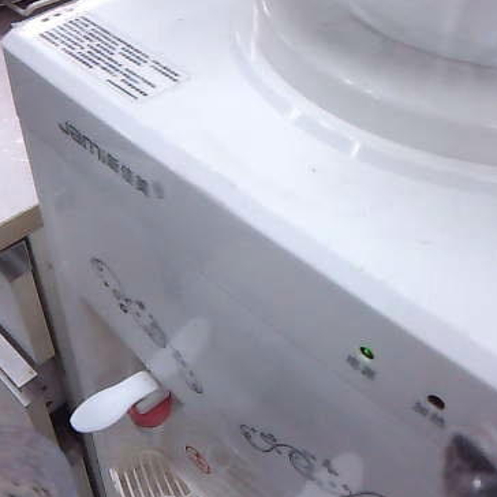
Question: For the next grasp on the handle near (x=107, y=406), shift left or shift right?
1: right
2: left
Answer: 2

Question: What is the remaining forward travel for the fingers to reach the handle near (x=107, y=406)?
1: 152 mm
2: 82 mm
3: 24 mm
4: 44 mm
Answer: 1

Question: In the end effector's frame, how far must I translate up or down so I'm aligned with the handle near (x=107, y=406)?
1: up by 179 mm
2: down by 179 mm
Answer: 2

